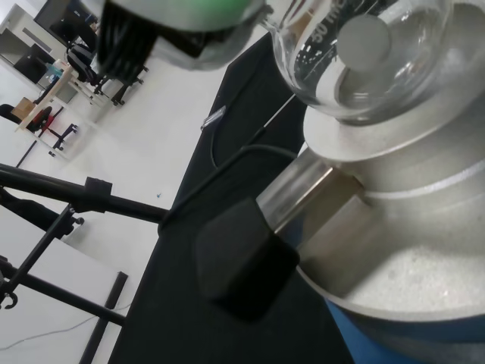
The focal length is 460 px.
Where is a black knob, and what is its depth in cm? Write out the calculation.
Position in the image: (243, 257)
Opposite edges: (203, 294), (276, 235)
Apparent span = √((276 − 203)² + (294 − 235)²) = 94 px
Physical span ≈ 3.0 cm
Distance from the camera = focal length × physical span / apparent span = 460 × 3.0 / 94 = 14.7 cm
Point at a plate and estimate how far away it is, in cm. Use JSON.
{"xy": [394, 143], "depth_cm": 12.2}
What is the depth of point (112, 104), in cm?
569.9
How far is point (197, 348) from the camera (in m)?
0.334
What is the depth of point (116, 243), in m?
2.765
